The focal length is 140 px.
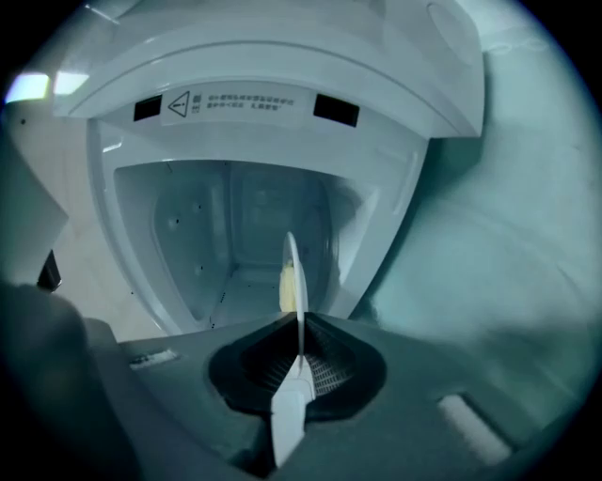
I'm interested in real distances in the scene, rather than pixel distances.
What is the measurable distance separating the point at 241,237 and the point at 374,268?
324mm

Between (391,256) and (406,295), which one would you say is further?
(391,256)

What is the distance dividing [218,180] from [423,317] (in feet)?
1.16

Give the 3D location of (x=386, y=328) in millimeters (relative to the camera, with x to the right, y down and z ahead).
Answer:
(77, 82, 107)

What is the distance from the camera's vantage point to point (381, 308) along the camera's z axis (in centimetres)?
11.8

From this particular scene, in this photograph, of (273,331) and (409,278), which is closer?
(273,331)

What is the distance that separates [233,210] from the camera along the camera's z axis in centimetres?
31.1

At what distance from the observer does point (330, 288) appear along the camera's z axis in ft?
0.45

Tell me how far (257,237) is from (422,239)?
0.33 meters

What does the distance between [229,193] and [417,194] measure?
329 mm

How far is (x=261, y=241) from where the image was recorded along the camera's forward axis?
356mm

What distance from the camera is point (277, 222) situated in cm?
33.5

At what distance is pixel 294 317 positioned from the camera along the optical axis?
0.10 m

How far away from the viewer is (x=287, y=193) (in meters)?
0.30

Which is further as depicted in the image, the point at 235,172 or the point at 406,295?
the point at 235,172

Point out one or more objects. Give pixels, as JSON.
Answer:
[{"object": "microwave", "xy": [263, 104]}, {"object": "plate", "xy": [297, 272]}]

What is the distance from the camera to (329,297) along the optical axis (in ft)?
0.44

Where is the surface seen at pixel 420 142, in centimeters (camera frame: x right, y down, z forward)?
(6.8, -5.7, 5.8)
